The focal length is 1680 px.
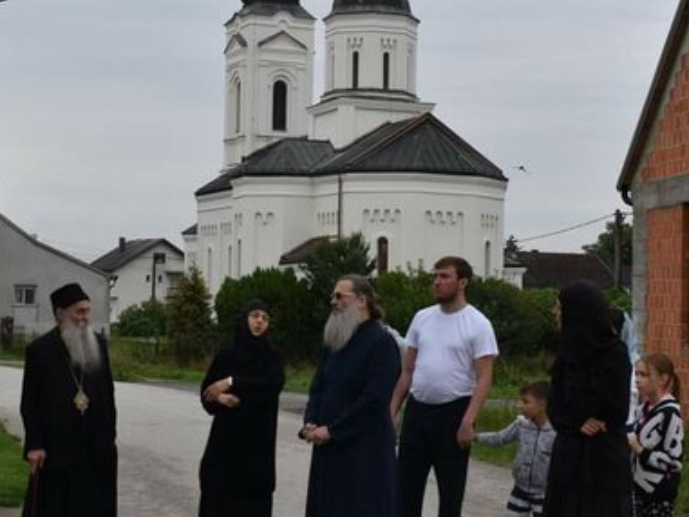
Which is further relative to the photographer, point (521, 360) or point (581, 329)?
point (521, 360)

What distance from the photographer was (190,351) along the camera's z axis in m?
50.6

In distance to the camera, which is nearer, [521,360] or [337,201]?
[521,360]

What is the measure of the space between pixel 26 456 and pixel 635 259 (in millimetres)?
13314

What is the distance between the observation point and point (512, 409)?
86.4ft

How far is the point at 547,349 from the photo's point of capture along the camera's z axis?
51604 millimetres

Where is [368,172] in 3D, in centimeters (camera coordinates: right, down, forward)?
(104, -382, 7498)

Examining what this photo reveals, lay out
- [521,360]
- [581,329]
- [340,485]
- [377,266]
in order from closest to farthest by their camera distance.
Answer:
[581,329] < [340,485] < [521,360] < [377,266]

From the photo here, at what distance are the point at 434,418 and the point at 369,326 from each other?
988 mm

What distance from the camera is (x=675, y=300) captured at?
20867 millimetres

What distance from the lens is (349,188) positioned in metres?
75.6

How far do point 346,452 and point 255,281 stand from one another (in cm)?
4065

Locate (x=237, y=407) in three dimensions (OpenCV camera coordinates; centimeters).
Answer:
(-62, 87, 978)

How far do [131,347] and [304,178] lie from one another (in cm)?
2462

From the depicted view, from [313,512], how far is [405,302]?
121ft

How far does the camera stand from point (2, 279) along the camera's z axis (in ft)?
246

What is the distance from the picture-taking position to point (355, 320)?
953cm

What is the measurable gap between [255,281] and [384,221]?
81.9ft

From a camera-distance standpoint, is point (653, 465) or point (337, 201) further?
point (337, 201)

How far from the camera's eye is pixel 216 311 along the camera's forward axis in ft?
174

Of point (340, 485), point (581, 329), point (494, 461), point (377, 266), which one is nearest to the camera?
point (581, 329)

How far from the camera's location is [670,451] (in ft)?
27.8

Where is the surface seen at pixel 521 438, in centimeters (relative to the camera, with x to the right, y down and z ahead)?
(106, 108, 1009)
